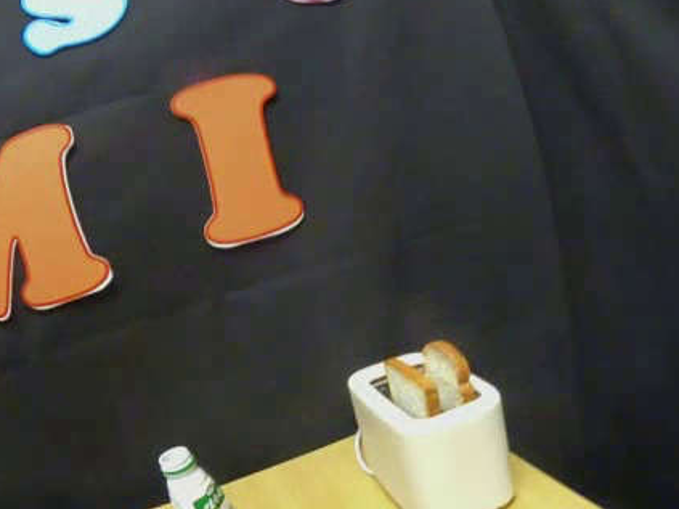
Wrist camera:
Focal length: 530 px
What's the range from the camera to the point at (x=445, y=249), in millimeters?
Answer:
873 mm
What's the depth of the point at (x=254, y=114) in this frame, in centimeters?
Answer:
78.4 cm
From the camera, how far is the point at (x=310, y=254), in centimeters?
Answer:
81.9 cm
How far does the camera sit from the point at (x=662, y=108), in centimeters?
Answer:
63.0 cm
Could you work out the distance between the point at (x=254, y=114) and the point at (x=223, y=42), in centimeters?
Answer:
15.7 cm
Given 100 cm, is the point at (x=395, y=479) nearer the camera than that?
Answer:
Yes
